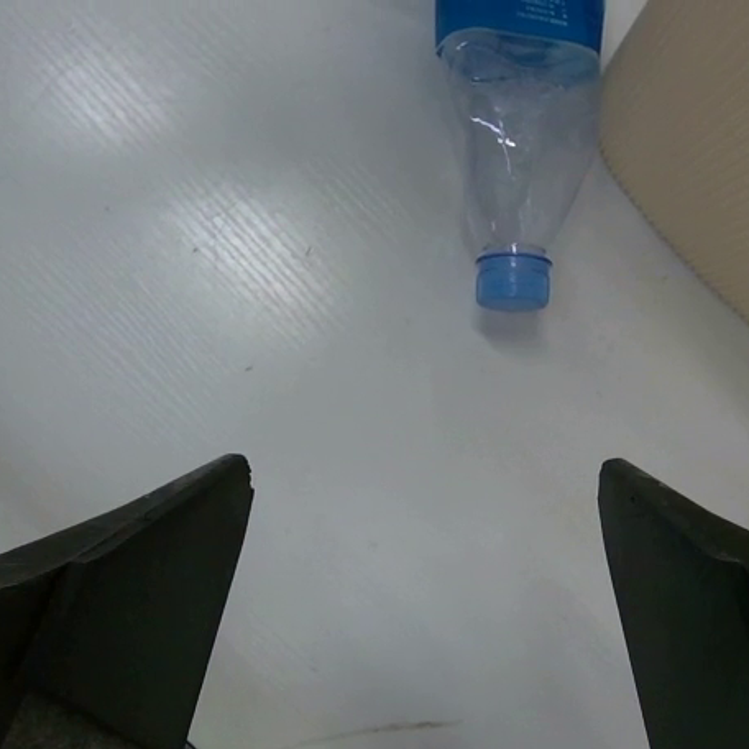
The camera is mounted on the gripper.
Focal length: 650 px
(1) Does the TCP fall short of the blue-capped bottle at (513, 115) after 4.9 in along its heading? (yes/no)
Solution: Yes
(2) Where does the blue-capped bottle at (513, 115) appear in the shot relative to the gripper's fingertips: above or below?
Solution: Above
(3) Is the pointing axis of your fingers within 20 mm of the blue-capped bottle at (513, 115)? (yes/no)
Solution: No
